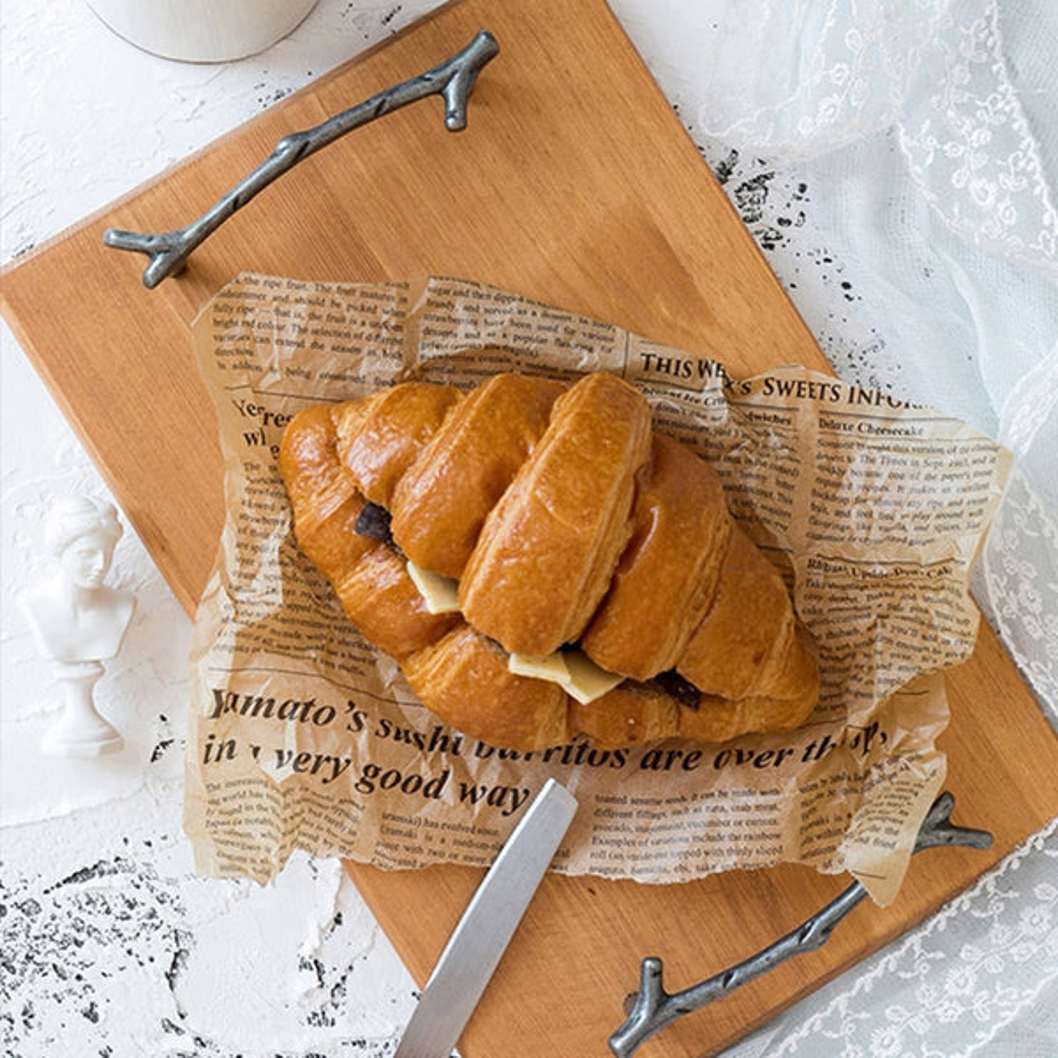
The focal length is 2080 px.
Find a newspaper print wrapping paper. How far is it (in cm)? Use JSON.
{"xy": [644, 804], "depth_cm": 61.2}
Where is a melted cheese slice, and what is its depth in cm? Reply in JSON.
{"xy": [529, 665], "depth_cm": 56.7}
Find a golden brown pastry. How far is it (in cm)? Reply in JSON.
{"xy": [549, 565], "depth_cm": 54.7}
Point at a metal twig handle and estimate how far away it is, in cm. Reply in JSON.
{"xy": [304, 147], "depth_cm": 57.9}
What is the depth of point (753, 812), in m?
0.605
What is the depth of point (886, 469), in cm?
60.2
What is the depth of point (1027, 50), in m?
0.602
